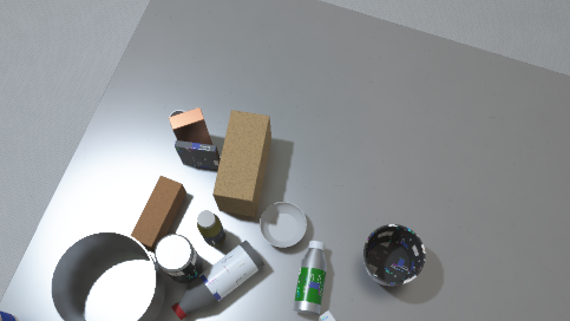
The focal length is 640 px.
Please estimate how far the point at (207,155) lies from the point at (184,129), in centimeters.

6

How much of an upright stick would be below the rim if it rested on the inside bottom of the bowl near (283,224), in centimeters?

2

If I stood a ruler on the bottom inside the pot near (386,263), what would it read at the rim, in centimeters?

8

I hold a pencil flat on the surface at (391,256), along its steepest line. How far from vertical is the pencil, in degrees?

90

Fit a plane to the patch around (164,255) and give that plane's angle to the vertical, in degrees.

90

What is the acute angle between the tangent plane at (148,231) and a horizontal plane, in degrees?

0

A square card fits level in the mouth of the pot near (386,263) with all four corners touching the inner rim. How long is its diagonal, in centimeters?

10

